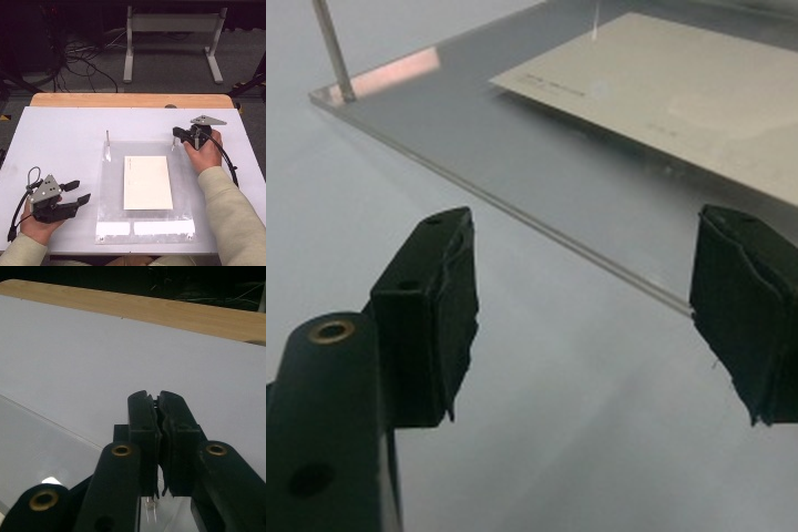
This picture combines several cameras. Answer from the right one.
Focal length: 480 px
Operator: Compare the depth of the thin metal pin at pixel column 335, row 51 and the spot at column 623, row 36. Which is farther?
Robot: The spot at column 623, row 36.
Operator: What's the z-distance of the cream card at pixel column 728, row 105 from the camera? I need it in cm. No need to be exact.
Robot: ~27 centimetres.
Operator: How far from the camera would you say the spot at column 431, row 103 is? I need it in cm. No need to be exact.
Robot: ~26 centimetres.
Operator: How far is the spot at column 605, row 371 from me, looking through this camera? I need it in cm. No need to be exact.
Robot: ~16 centimetres.
Operator: Compute the depth of the spot at column 523, row 27 in camera coordinates. I need it in cm. No need to be exact.
Robot: ~33 centimetres.
